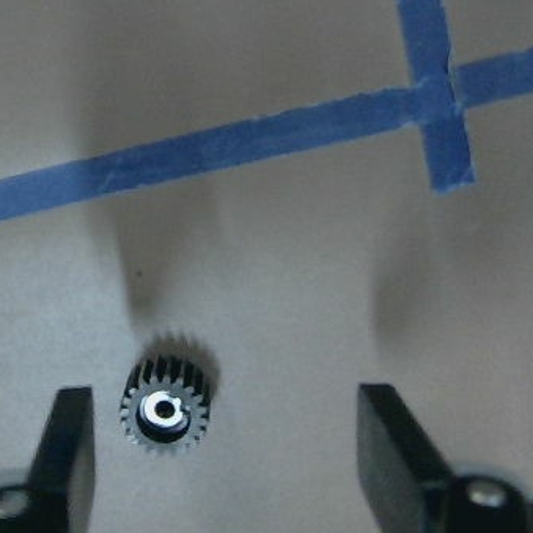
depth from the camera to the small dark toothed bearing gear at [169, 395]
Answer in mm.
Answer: 178 mm
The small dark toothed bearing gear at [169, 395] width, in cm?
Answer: 2 cm
